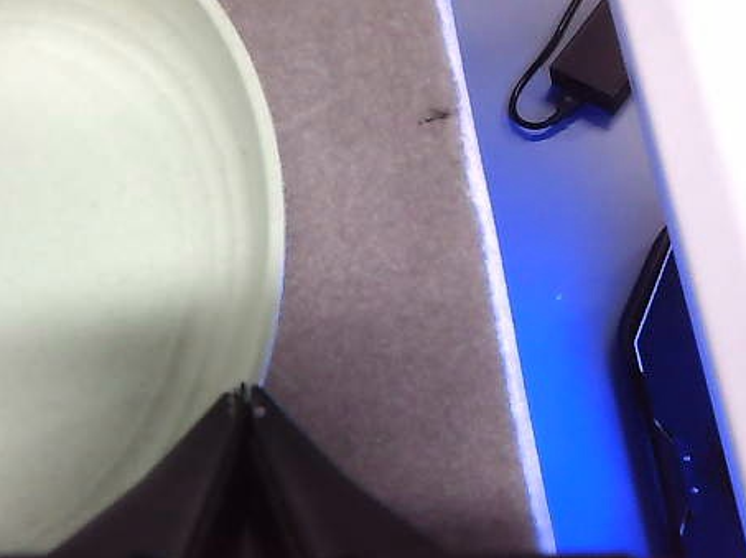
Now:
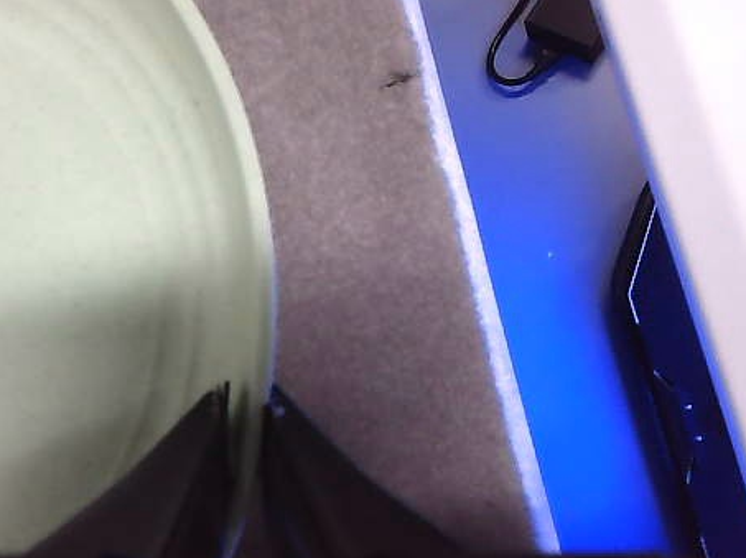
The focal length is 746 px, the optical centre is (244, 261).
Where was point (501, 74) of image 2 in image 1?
[523, 117]
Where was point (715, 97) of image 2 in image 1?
[735, 156]
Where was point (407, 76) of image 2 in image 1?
[446, 113]
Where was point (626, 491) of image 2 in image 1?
[620, 539]
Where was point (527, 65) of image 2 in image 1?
[549, 110]
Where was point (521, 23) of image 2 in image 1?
[545, 69]
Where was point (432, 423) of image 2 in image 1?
[447, 442]
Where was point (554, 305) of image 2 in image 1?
[560, 348]
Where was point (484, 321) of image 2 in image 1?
[504, 349]
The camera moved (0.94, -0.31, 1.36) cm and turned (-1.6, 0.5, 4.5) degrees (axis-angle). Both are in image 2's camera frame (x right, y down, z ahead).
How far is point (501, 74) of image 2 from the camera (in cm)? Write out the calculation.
Same point in image 1: (523, 117)
Lens distortion: small
With the camera's turn undone = (523, 117) rotated by (1.6, -0.5, -4.5) degrees = (504, 74)
Shift in x = 504 - 501 = 3 px, too small to triangulate
Depth ~ 106.2 cm
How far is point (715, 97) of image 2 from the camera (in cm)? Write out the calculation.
Same point in image 1: (735, 156)
Lens distortion: small
With the camera's turn undone = (735, 156) rotated by (1.6, -0.5, -4.5) degrees = (718, 97)
Shift in x = 718 - 715 = 3 px, too small to triangulate
Depth ~ 19.9 cm
